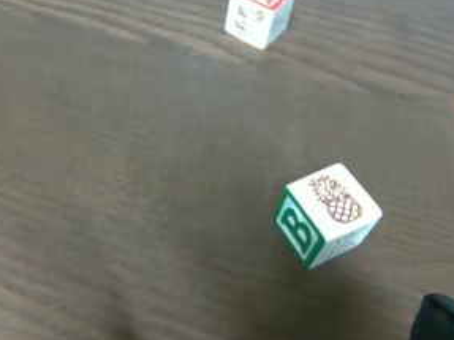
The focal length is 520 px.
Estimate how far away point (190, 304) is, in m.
0.215
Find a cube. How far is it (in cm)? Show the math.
Location: (328, 215)
Edges: (282, 235), (367, 193)
Apparent size = sqrt((367 - 282)**2 + (235 - 193)**2) = 95 px
Real size ~ 4.1 cm
Depth = focal length * real size / apparent size = 520 * 4.1 / 95 = 22.4 cm
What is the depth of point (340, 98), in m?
0.295
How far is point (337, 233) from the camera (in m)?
0.206
